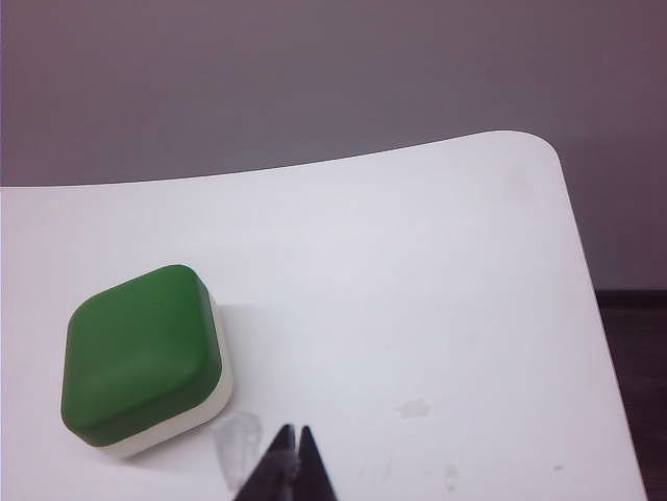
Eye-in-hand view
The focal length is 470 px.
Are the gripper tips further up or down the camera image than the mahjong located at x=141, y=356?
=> down
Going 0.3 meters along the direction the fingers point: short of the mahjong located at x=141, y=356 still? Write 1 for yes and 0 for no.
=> 0
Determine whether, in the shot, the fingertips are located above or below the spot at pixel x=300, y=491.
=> above
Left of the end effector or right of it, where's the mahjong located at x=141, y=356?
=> left
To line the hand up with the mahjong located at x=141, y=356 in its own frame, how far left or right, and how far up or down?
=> left by 0.103 meters; down by 0.105 meters
